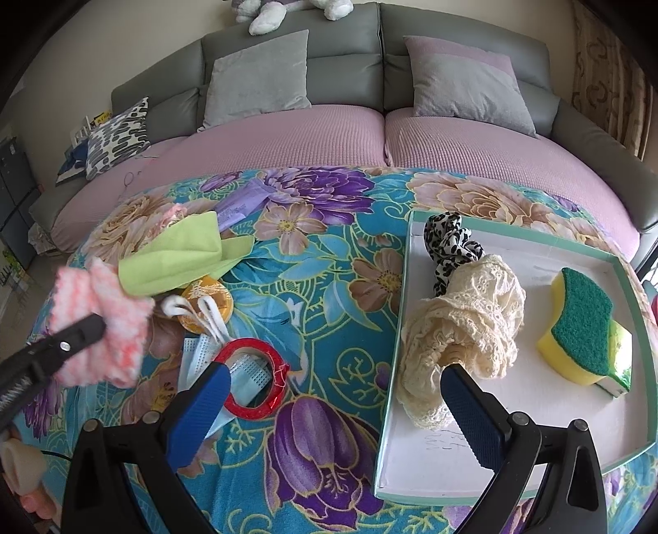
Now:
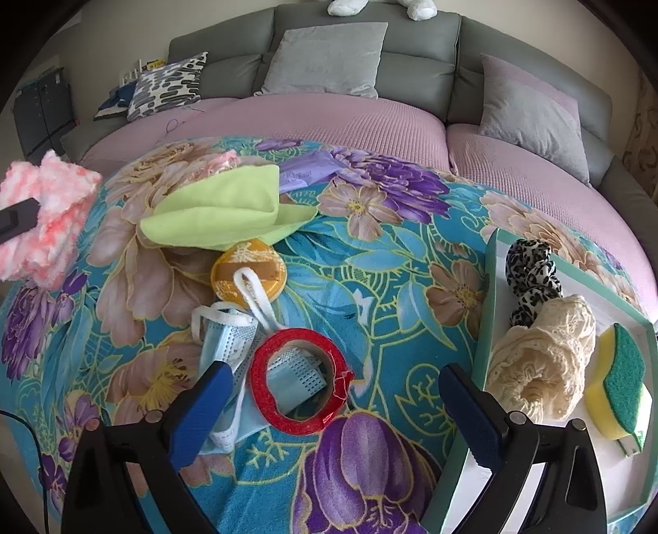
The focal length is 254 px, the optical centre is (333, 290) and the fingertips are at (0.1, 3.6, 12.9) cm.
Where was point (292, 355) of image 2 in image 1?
[244, 360]
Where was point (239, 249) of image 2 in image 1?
[194, 286]
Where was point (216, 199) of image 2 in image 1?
[171, 247]
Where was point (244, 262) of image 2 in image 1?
[199, 296]
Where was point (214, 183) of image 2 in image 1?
[168, 235]
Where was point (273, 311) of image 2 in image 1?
[227, 330]
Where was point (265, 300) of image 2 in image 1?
[221, 322]
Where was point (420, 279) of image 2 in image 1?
[344, 276]
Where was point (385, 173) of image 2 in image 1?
[313, 185]
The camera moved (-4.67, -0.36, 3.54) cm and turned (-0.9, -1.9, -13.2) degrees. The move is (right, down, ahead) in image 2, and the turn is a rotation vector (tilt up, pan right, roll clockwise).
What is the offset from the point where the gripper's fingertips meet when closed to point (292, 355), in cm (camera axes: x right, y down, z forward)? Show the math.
Same point in image 1: (244, 360)
Lens distortion: too large to triangulate
Estimated depth ≈ 14.1 cm
Right of the camera ≈ -2.4 cm
Down from the camera ≈ 3.7 cm
From the fingertips = (right, down, depth) − fingertips = (-2.4, 3.7, 14.1) − (0.1, 3.6, 12.9) = (-2.5, 0.1, 1.2) cm
If I closed now, would that point be between the fingertips? maybe
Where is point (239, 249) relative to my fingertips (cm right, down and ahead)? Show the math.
Same point in image 1: (194, 286)
Lens distortion: too large to triangulate
Estimated depth ≈ 16.4 cm
Right of the camera ≈ -6.4 cm
Down from the camera ≈ -2.8 cm
From the fingertips = (right, down, depth) − fingertips = (-6.4, -2.8, 16.4) − (0.1, 3.6, 12.9) = (-6.5, -6.4, 3.5) cm
If I closed now, would that point be between the fingertips? no
